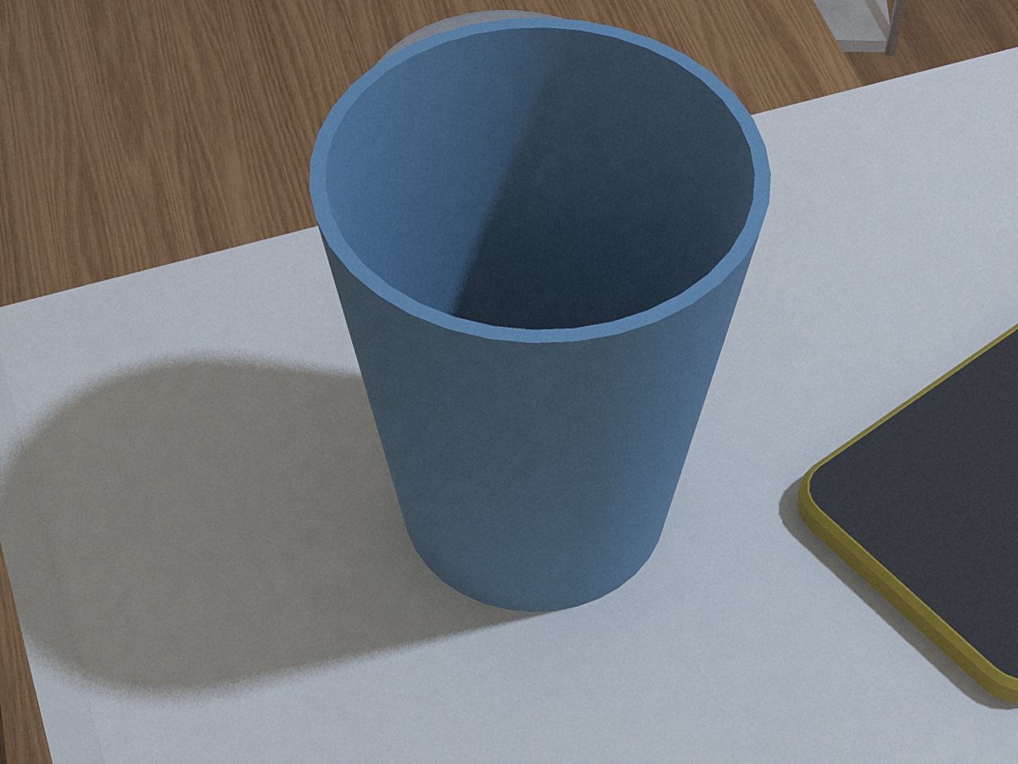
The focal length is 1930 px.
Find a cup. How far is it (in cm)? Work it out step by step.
Location: (534, 236)
Endpoints: (417, 553), (591, 22)
Size in the image = √((591 - 417)² + (553 - 22)²) = 559 px
Actual size ≈ 12.2 cm
Distance from the camera = focal length · actual size / size in the image = 1930 · 12.2 / 559 = 42.1 cm
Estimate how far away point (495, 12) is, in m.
1.269
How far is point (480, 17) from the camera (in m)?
1.267
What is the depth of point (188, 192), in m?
1.190
